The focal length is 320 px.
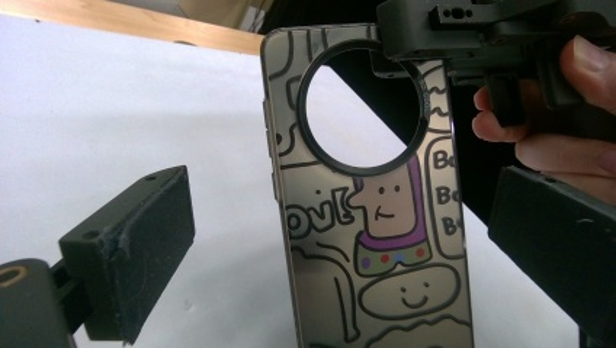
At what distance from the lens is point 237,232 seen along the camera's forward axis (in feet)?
0.69

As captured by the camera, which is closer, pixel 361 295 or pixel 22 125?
pixel 361 295

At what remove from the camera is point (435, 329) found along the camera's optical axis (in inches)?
5.39

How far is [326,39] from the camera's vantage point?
0.421 feet

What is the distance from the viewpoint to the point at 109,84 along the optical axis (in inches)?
9.40

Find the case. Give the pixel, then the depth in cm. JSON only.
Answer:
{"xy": [363, 218], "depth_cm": 13.2}

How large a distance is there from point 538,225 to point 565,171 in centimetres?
10.5

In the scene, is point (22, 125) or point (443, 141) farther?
point (22, 125)

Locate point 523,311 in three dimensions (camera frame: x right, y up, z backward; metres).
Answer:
(0.229, -0.146, -0.332)

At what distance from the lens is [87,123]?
204 millimetres

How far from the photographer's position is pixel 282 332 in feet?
0.59

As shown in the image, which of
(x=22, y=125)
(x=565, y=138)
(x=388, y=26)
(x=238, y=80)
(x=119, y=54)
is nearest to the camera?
(x=388, y=26)

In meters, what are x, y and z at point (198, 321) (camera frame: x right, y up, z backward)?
(-0.056, -0.075, -0.161)

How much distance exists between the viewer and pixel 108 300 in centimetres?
5.9

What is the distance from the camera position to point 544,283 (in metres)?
0.07

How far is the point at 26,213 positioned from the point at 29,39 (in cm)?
15.3

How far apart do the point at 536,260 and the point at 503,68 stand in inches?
4.91

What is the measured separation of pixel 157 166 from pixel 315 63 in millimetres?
140
